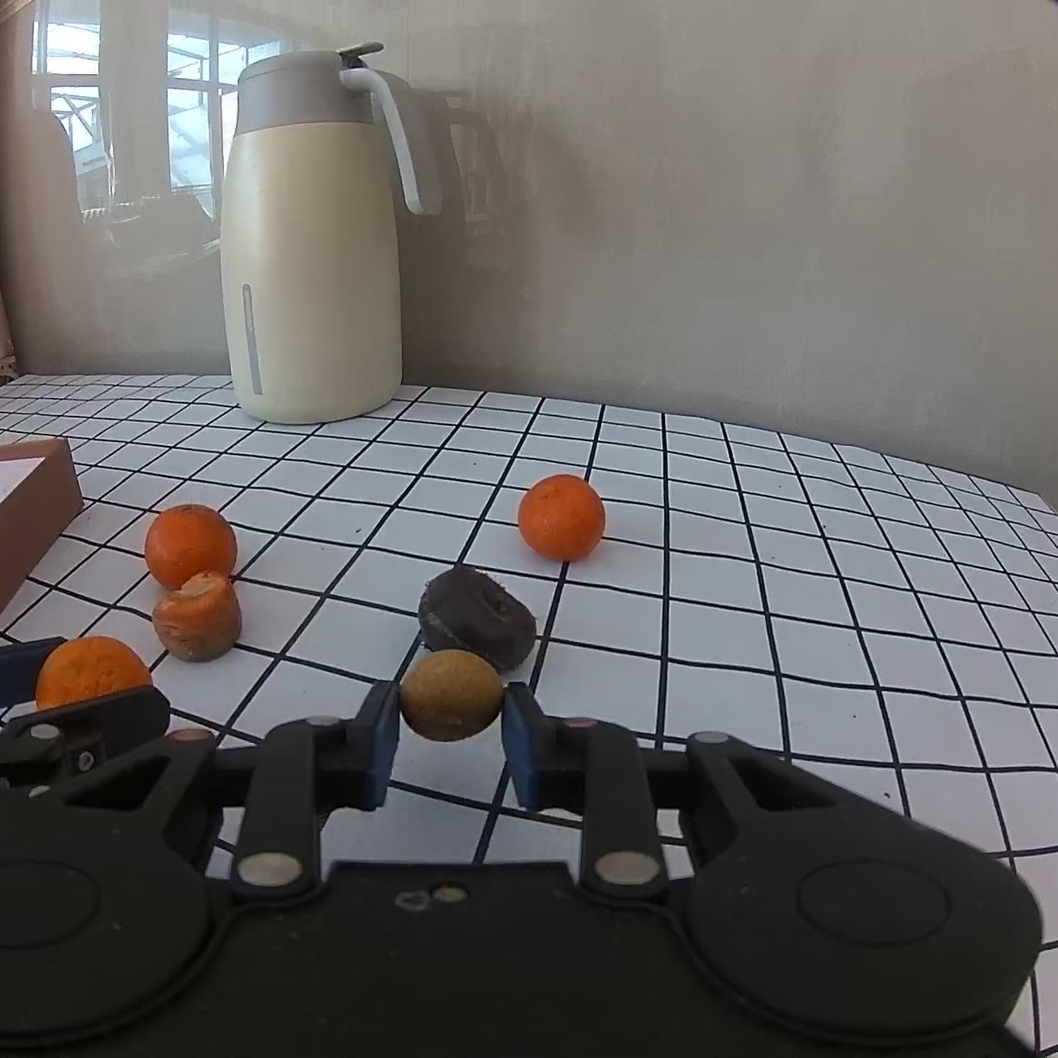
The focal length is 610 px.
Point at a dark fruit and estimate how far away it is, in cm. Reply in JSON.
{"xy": [467, 611], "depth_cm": 20.4}
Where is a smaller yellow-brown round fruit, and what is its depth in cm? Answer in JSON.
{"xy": [449, 688], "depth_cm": 13.4}
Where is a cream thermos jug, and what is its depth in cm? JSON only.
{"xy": [309, 237], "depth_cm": 35.2}
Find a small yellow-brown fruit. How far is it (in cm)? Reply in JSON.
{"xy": [196, 618], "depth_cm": 21.3}
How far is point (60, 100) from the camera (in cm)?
45.2
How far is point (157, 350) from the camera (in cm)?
59.3
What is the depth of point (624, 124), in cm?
36.1
